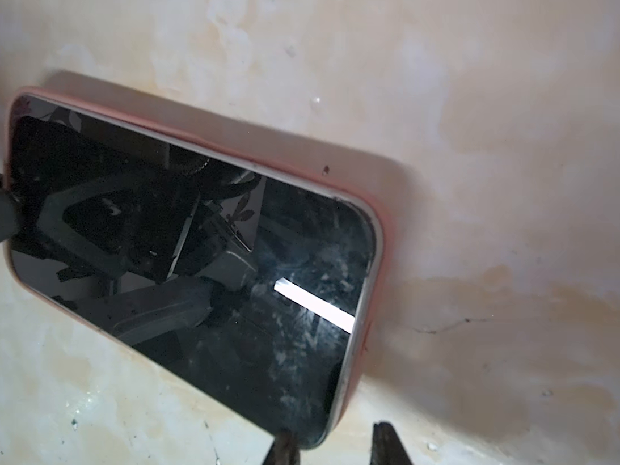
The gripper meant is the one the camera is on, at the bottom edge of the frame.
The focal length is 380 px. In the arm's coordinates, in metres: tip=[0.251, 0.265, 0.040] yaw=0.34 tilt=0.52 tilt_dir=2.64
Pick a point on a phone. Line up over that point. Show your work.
Phone: pixel (214, 258)
Spot straight below the gripper: (349, 409)
Error right in the image ≈ -0.042 m
Error up in the image ≈ 0.039 m
Image right, in the arm's axes = (cos(yaw), sin(yaw)) = (cos(0.34), sin(0.34)) = (0.943, 0.333)
Image up, in the arm's axes = (-sin(yaw), cos(yaw)) = (-0.333, 0.943)
Move = error right × image right + error up × image up = -0.042 × (0.943, 0.333) + 0.039 × (-0.333, 0.943) = (-0.053, 0.023) m
Goal = tip + move = (0.251, 0.265) + (-0.053, 0.023) = (0.198, 0.288) m
Length of the move = √((-0.053)² + 0.023²) = 0.058 m
Lined up to begin with (within 0.02 m)? 0.058 ≥ 0.02, so no
